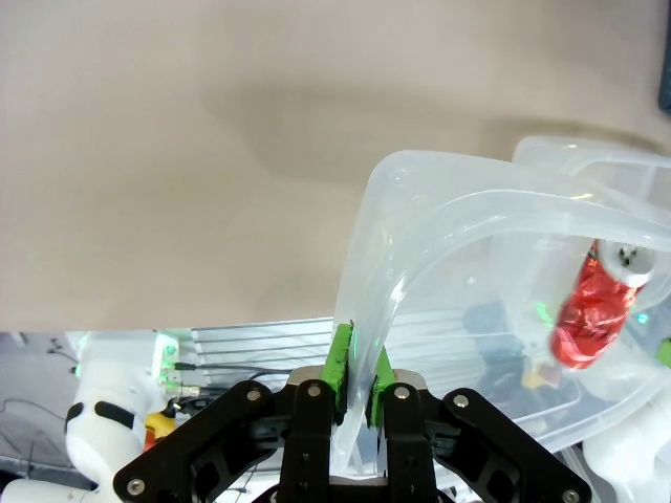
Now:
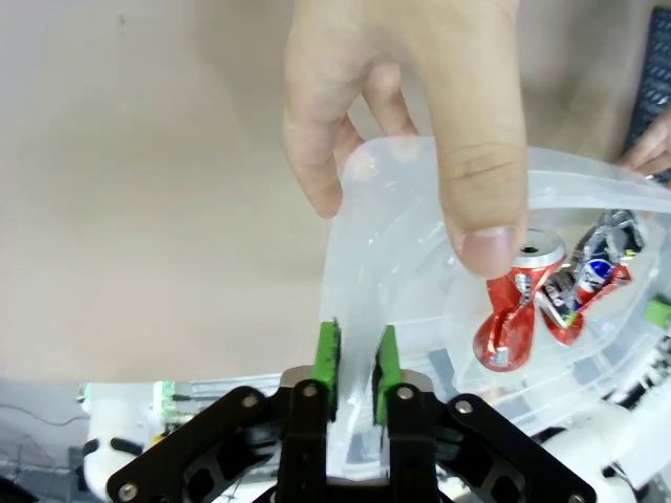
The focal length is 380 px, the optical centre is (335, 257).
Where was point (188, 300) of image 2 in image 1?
[185, 210]
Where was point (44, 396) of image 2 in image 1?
[57, 389]
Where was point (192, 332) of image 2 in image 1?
[190, 257]
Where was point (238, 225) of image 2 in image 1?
[246, 108]
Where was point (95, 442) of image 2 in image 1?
[80, 406]
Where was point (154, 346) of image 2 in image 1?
[145, 277]
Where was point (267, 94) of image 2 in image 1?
out of view
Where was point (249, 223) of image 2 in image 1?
[259, 105]
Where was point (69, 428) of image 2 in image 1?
hidden
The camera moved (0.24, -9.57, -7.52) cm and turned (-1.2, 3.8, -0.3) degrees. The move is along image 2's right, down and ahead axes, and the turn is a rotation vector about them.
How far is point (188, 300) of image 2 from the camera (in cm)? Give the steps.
In image 1: (185, 210)
Lens distortion: too large to triangulate
Estimated depth ≈ 38.8 cm
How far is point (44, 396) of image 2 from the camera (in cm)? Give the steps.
In image 1: (57, 389)
Lens distortion: too large to triangulate
Estimated depth ≈ 157.0 cm
